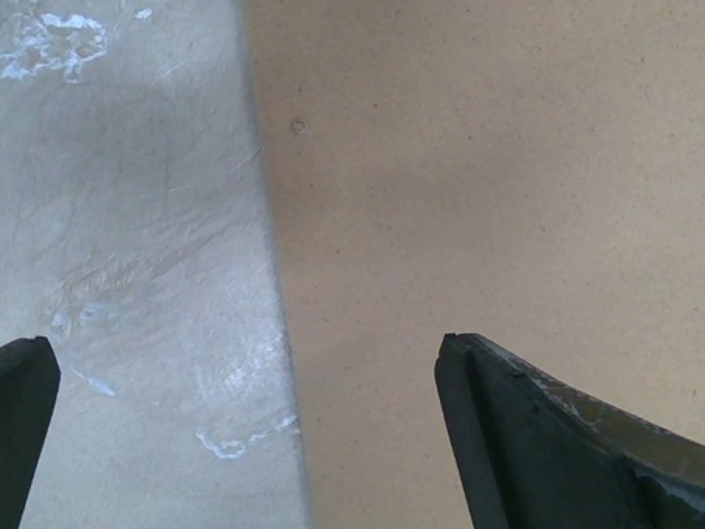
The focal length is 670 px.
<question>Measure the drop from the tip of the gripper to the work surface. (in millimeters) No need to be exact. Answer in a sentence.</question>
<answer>The drop is 71 mm.</answer>
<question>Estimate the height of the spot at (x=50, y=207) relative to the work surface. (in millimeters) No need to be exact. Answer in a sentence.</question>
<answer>It's 0 mm up.</answer>
